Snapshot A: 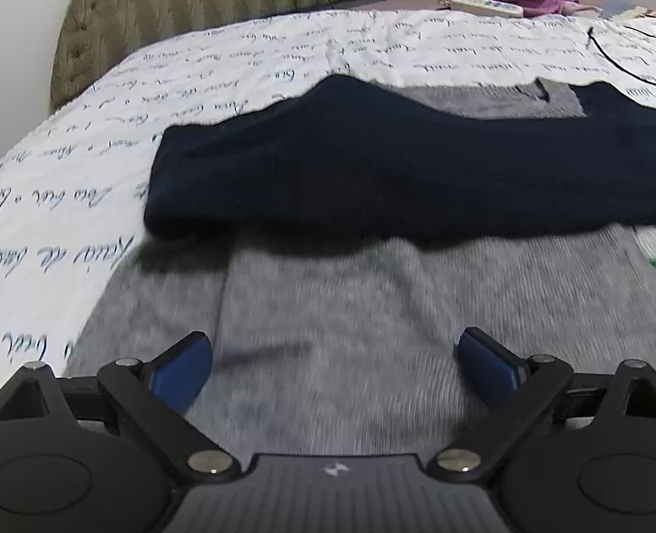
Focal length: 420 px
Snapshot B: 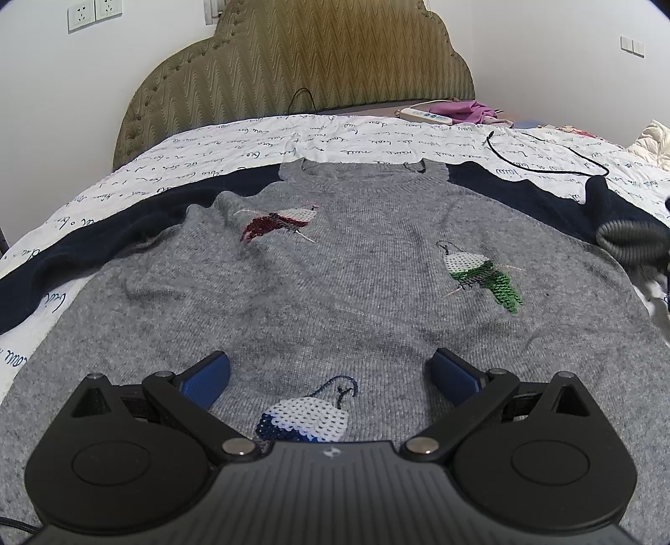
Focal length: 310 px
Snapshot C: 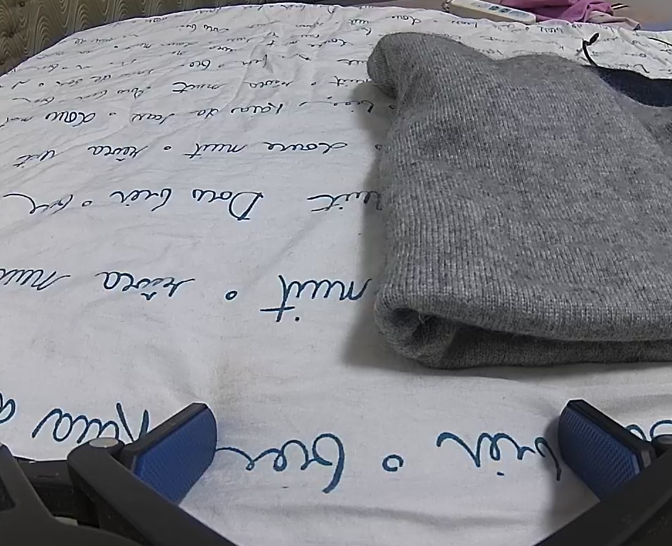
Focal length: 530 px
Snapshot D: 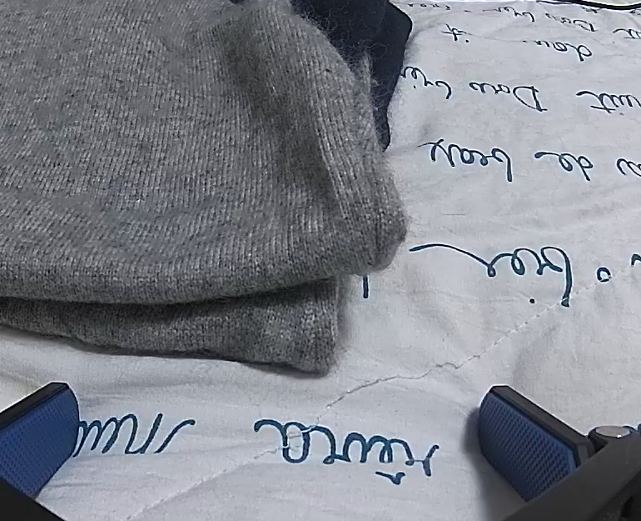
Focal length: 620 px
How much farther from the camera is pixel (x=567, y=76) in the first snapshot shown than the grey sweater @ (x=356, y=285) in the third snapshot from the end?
17.0 cm
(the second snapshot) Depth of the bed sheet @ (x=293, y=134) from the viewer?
54.7 cm
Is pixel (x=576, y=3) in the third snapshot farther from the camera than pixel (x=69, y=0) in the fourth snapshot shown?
yep
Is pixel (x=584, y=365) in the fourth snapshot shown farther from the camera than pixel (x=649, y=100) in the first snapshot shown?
nope
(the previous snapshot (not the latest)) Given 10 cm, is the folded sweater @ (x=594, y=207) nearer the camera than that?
nope
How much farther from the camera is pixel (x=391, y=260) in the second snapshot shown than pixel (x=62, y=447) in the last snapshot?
8.0 cm
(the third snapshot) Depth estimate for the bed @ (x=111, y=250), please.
21.9 cm
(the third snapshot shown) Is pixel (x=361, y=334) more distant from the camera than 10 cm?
yep
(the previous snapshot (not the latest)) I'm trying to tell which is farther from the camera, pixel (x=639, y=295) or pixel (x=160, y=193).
pixel (x=160, y=193)
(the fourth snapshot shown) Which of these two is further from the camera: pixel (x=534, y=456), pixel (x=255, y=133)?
pixel (x=255, y=133)
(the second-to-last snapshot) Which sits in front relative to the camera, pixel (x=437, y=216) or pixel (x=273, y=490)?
pixel (x=273, y=490)
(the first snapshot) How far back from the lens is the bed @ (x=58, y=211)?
25.1 cm
